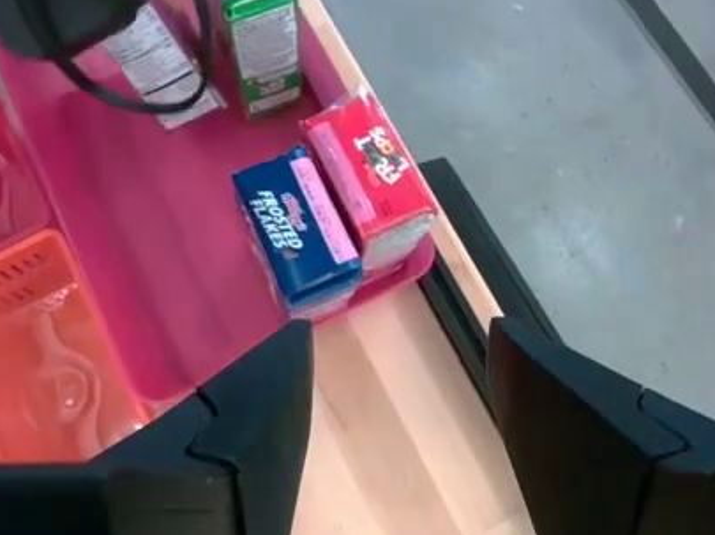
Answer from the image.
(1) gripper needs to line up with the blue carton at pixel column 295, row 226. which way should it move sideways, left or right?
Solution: Left
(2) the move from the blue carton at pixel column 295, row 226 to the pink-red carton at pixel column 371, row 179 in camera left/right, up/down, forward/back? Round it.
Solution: 3 cm right, 2 cm up, 1 cm forward
